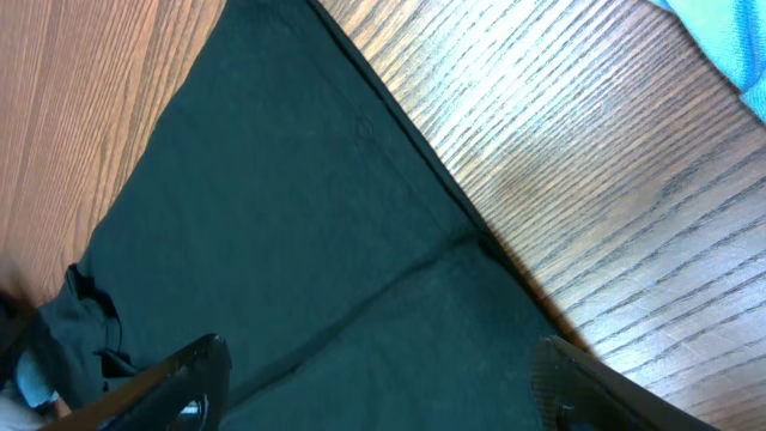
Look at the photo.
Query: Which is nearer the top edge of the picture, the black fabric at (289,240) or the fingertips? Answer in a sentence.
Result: The black fabric at (289,240) is closer to the top edge than the fingertips.
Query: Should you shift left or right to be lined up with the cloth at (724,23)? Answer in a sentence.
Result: Relative to my fingers, the cloth at (724,23) is on my right.
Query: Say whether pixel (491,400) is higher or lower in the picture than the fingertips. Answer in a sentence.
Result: In the picture, pixel (491,400) appears lower than the fingertips.
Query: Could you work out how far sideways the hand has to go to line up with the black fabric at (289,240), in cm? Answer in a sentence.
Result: To line the gripper up with the black fabric at (289,240), it needs to move 6.4 centimetres left.
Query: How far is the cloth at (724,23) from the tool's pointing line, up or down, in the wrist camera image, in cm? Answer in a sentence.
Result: In the wrist view, the vertical jog that puts the tool tip in line with the cloth at (724,23) is 7.6 centimetres up.
